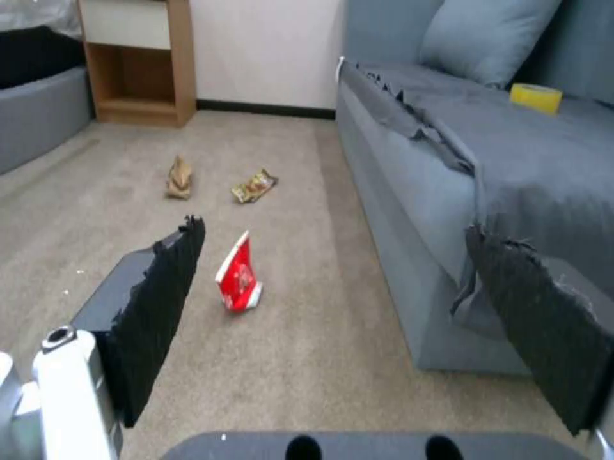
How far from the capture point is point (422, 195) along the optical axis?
1.748 feet

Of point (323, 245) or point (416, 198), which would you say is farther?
point (323, 245)

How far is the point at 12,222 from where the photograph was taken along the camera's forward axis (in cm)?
84.9

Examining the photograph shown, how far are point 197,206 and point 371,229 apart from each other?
55.4cm

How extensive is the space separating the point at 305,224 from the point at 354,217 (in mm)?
170

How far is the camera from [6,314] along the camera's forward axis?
62.1 cm

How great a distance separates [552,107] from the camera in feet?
2.702

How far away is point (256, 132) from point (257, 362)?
1.169 m

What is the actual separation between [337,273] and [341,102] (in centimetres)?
86.8

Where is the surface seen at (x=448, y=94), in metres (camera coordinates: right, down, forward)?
(0.385, -0.284, 0.857)

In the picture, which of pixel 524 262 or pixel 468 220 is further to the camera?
pixel 468 220

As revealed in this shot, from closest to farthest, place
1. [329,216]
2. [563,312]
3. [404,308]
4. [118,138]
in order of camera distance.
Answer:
[563,312]
[404,308]
[329,216]
[118,138]

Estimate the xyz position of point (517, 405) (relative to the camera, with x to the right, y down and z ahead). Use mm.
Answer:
(380, 238, 564)

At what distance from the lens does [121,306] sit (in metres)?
0.070

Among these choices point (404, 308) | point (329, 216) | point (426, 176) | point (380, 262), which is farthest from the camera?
point (329, 216)

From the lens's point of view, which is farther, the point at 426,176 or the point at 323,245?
the point at 323,245

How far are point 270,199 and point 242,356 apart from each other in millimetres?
547

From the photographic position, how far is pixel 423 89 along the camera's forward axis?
89.3 cm

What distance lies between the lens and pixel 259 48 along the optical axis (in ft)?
5.694

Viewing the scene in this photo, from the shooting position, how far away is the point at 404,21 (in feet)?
5.113

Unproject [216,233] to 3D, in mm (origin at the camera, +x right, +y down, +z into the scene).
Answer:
(-262, 5, 894)

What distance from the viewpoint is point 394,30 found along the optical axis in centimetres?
157.0

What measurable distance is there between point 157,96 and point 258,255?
1239mm
